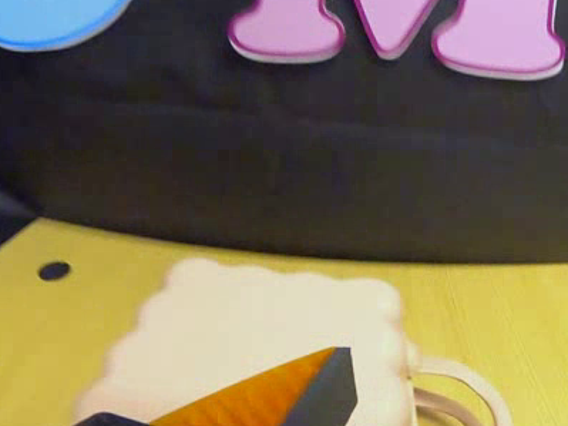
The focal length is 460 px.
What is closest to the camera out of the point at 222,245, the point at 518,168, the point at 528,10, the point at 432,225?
the point at 528,10

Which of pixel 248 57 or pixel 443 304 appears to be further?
pixel 443 304

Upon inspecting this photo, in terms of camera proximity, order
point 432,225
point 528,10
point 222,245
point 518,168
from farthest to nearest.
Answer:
point 222,245 > point 432,225 > point 518,168 > point 528,10

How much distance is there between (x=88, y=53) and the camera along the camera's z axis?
1.549ft

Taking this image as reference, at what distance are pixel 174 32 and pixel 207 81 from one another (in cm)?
7.2

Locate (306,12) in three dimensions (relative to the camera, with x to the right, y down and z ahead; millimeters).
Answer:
(10, -219, 411)

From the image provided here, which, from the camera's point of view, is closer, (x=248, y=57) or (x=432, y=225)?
(x=248, y=57)

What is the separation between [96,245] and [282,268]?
1.004 ft

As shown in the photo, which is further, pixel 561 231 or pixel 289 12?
pixel 561 231

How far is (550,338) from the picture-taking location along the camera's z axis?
471 millimetres

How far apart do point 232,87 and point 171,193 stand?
0.646ft

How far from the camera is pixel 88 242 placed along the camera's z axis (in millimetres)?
697

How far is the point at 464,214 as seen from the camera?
0.549 metres

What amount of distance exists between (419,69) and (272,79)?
0.511ft

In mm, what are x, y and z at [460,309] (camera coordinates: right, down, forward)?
(217, 147, 547)

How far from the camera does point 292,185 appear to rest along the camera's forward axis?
0.559 meters

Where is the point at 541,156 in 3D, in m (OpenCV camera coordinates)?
(0.303, -0.074, 0.474)

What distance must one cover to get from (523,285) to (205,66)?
520mm

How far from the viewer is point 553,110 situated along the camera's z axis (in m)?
0.436

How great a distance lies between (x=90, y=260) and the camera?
25.93 inches

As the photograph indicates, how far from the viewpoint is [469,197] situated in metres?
0.529

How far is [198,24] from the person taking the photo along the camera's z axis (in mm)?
437

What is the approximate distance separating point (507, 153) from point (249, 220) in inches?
13.56
